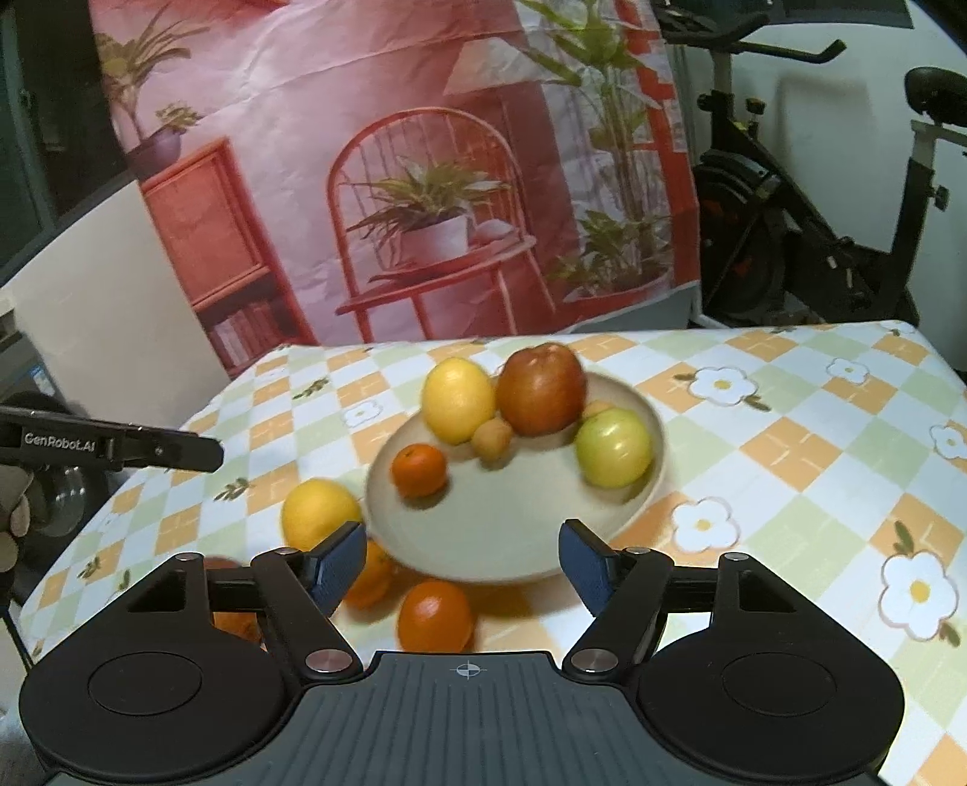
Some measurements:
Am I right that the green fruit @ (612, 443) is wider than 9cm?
No.
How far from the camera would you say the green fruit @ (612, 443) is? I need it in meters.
0.25
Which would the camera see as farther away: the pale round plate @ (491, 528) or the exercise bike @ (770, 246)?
exercise bike
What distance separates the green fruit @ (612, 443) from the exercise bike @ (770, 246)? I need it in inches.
42
